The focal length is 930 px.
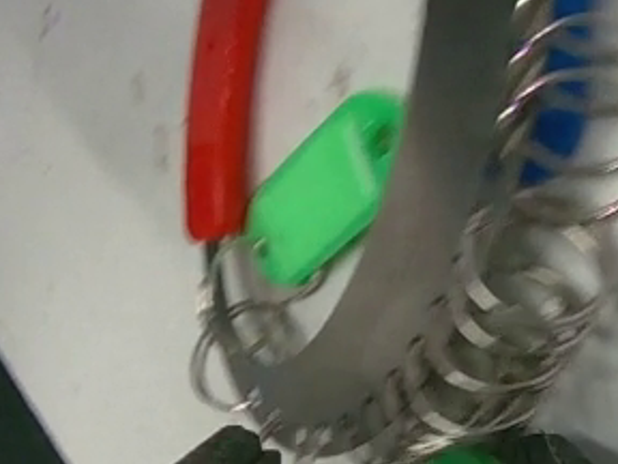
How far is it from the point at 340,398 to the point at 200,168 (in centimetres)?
6.1

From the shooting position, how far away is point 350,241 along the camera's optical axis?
0.564 ft

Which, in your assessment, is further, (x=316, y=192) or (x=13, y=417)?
(x=13, y=417)

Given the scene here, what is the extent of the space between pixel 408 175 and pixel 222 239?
2.34 inches

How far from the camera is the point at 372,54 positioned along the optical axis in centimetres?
17.0

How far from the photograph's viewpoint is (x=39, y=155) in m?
0.272

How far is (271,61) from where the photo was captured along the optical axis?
0.191 meters

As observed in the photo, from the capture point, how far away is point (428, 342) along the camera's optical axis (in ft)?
0.474

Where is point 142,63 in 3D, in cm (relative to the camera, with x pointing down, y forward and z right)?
(-3.9, 22.8, -3.8)

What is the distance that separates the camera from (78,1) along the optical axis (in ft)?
0.815

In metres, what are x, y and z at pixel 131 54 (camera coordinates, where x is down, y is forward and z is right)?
(-0.041, 0.231, -0.041)

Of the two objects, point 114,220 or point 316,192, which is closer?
point 316,192

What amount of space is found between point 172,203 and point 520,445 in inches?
4.48

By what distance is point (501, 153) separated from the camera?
0.442ft

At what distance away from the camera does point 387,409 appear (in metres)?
0.153

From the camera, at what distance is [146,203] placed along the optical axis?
0.232 m

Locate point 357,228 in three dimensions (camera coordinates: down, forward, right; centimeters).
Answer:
(0.0, 16.8, 0.9)

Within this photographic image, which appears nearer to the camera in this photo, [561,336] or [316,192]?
[561,336]

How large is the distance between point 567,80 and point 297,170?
0.202 feet

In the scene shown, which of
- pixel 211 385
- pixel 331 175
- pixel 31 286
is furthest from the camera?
pixel 31 286

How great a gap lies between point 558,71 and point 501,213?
0.022m

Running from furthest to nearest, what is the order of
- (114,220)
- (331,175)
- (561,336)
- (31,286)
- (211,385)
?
(31,286) > (114,220) > (211,385) > (331,175) > (561,336)

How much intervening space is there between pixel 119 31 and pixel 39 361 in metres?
0.106
